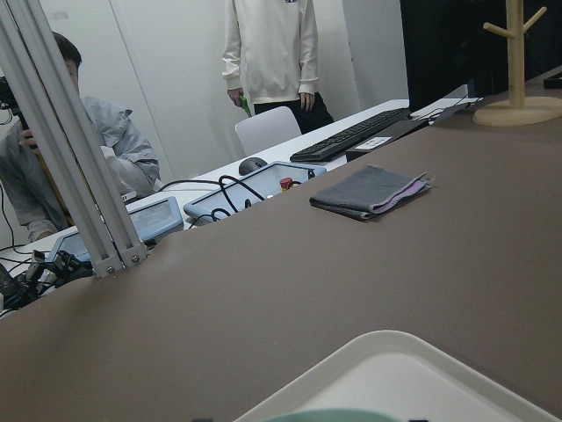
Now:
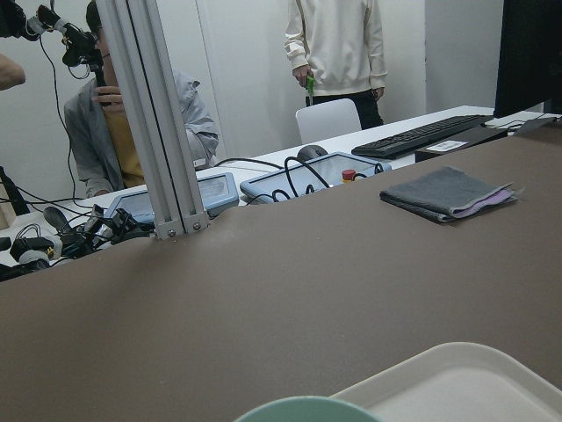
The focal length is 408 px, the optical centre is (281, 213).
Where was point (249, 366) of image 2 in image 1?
[189, 388]
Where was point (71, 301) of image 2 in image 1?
[12, 355]
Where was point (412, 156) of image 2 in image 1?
[344, 156]
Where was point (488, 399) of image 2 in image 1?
[401, 379]
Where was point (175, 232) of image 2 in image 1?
[113, 268]
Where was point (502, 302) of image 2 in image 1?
[415, 287]
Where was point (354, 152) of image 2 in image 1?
[292, 159]
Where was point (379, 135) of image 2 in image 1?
[315, 139]
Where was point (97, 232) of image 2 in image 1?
[40, 278]
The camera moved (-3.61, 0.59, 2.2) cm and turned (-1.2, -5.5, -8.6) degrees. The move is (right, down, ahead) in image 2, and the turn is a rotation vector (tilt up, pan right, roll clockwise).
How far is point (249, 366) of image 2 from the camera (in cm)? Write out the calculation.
Match in image 1: (189, 388)
Lens distortion: small
Corrected for the turn = (189, 388) rotated by (1.2, 5.5, 8.6) degrees = (206, 362)
Shift in x = 206 − 249 = -43 px
Pixels from centre = 206 − 281 = -75 px
Depth = (focal length × move right − pixels from centre × move ahead) / shift = (408 × (-3.61) − (-75) × 2.2) / (-43) = (-1472.88 − (-165)) / (-43) = -1307.88 / (-43) = 30.4 cm
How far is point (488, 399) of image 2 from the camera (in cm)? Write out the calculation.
Match in image 1: (401, 379)
Lens distortion: small
Corrected for the turn = (401, 379) rotated by (1.2, 5.5, 8.6) degrees = (417, 393)
Shift in x = 417 − 488 = -71 px
Pixels from centre = 417 − 281 = 136 px
Depth = (focal length × move right − pixels from centre × move ahead) / shift = (408 × (-3.61) − 136 × 2.2) / (-71) = (-1472.88 − 299.2) / (-71) = -1772.08 / (-71) = 25.0 cm
